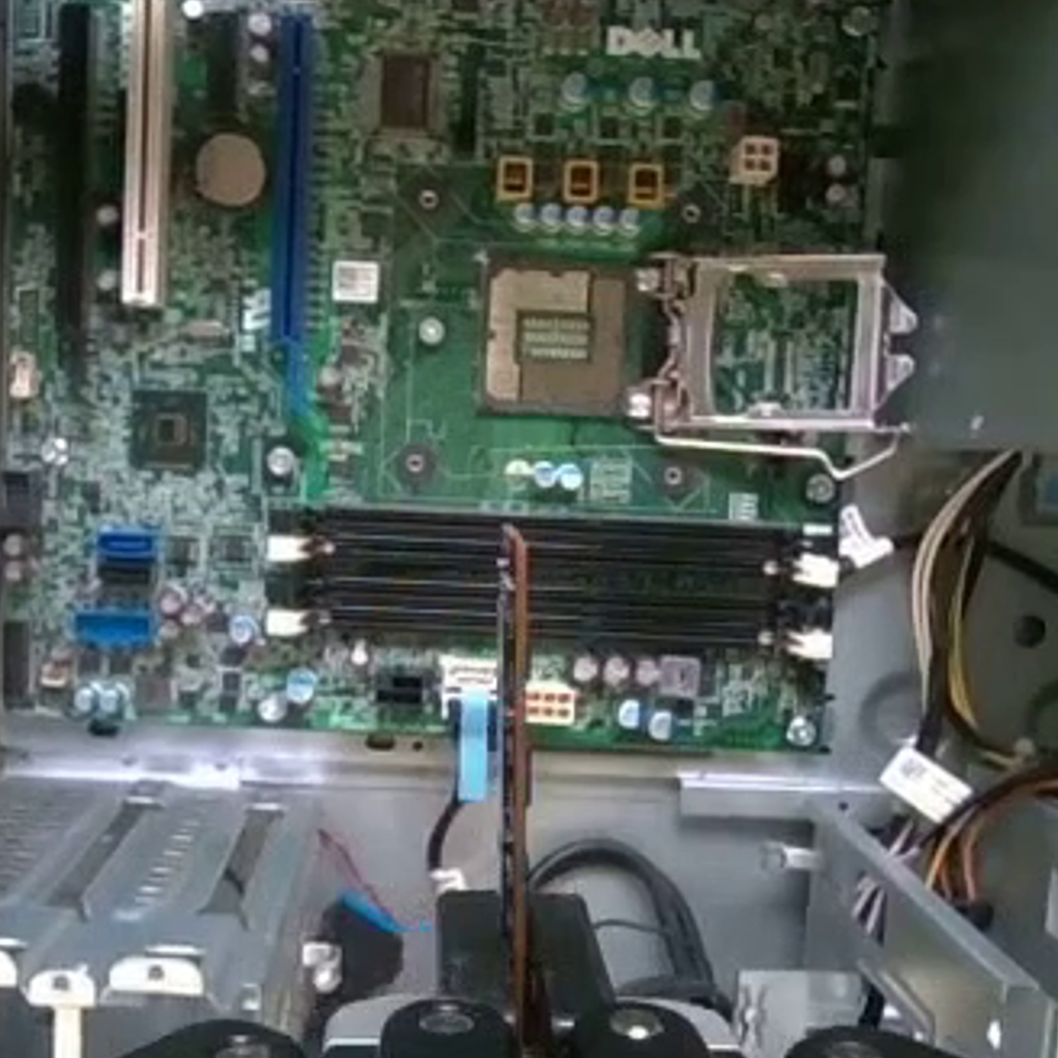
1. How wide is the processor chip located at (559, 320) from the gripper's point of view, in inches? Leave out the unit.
1.6
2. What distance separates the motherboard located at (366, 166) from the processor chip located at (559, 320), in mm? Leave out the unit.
70
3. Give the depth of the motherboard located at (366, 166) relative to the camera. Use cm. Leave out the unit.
36.2
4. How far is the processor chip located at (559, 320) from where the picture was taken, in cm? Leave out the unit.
36.6
